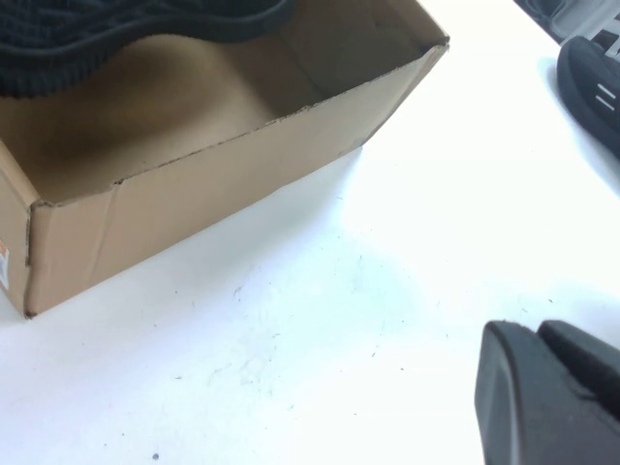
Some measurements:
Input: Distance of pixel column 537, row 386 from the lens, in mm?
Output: 84 millimetres.
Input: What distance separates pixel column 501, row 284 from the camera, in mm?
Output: 507 millimetres.
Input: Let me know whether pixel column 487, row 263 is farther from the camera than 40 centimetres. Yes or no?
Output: Yes.
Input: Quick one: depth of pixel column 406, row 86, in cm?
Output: 42.4 centimetres.
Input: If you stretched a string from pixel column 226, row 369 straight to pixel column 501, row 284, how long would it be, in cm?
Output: 26.0 centimetres.
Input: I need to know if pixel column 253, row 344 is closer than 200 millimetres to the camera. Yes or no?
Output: No.
